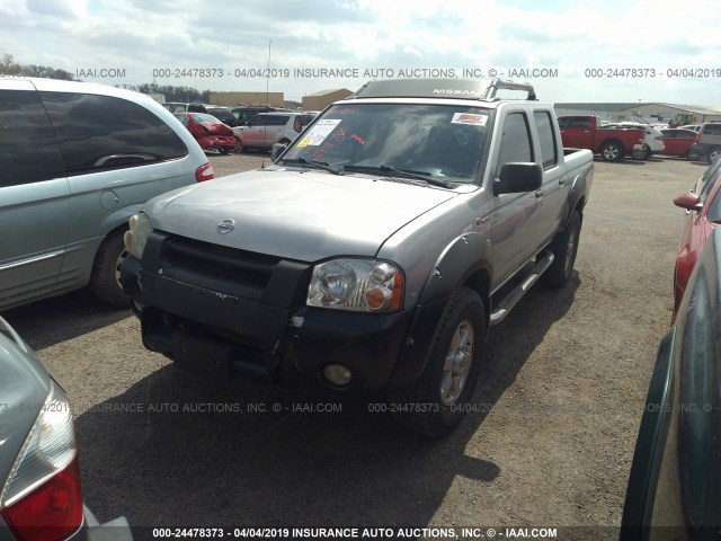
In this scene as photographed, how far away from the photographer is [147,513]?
255 centimetres

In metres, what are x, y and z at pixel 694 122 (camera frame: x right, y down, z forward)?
(28.31, -12.56, 47.69)

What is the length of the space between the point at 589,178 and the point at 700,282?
4.52m

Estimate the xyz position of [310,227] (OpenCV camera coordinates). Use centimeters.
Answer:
(-24, -21, 268)

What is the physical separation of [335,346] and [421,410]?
2.28ft

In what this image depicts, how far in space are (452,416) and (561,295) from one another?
10.1 feet

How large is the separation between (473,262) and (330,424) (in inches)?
49.5

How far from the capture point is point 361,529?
252 cm

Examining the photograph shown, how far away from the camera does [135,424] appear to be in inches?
126

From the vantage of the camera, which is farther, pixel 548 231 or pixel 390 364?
pixel 548 231

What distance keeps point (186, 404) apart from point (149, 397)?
0.26 meters

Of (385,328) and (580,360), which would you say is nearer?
(385,328)

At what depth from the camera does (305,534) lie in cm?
247

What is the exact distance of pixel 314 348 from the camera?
250 centimetres

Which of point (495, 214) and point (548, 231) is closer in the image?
point (495, 214)

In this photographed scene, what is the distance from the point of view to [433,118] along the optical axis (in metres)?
3.86

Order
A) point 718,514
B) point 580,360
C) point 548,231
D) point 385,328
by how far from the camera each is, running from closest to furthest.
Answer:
point 718,514 → point 385,328 → point 580,360 → point 548,231

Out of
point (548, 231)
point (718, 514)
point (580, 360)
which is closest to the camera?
point (718, 514)

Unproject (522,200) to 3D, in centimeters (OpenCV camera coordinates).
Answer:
(116, -51, 405)

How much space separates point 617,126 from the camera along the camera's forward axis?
2369cm

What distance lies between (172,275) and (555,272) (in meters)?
4.09

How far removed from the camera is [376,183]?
3.42 metres

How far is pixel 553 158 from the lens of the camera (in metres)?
5.18
